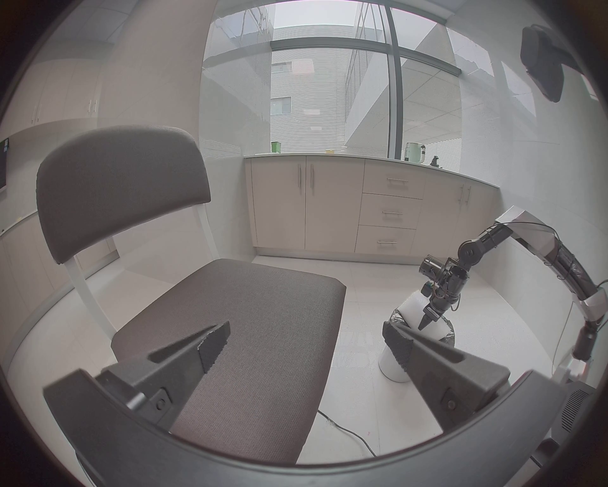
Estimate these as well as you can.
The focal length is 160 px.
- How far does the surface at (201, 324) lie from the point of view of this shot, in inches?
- Estimated at 8.9in.
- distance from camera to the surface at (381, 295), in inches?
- The surface at (381, 295) sits about 36.6in away.
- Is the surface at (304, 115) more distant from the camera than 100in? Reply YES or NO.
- NO.
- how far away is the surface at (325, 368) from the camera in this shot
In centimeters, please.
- It's roughly 18.6cm from the lens.
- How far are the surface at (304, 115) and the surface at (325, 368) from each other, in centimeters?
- Close to 177.9cm.
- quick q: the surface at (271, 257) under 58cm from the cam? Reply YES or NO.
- NO.
